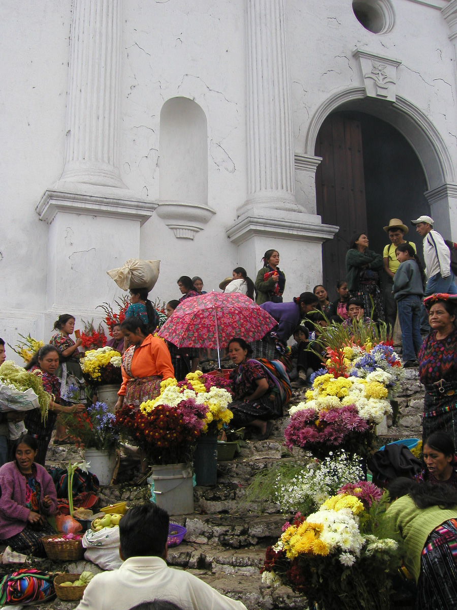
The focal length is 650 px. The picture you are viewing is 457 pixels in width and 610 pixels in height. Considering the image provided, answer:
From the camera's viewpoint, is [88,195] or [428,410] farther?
[88,195]

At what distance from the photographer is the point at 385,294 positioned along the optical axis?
10.2m

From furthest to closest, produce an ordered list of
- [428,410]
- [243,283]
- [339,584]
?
1. [243,283]
2. [428,410]
3. [339,584]

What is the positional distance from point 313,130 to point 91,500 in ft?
30.6

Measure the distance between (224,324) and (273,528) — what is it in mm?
3252

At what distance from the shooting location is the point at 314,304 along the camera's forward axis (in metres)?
8.76

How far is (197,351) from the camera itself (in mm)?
8789

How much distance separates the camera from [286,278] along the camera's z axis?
11.1 meters

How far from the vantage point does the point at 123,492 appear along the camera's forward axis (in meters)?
5.83

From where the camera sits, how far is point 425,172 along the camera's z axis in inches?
571

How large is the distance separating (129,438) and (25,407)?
93cm

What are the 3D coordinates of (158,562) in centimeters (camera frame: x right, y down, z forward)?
(-28, 103, 260)

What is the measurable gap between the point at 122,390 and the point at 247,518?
2051 mm

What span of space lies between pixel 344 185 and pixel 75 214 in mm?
6539

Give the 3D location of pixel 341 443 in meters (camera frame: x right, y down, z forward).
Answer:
(0.85, 1.04, 4.88)

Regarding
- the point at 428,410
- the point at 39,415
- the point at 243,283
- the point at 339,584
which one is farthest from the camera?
the point at 243,283

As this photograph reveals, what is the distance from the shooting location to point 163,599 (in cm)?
244

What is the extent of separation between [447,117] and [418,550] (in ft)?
42.0

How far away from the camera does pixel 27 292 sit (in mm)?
9852

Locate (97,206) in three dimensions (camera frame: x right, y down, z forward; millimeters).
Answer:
(-2009, -1504, 9945)

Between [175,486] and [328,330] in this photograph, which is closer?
[175,486]

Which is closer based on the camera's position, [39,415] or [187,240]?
[39,415]

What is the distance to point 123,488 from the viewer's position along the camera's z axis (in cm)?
592
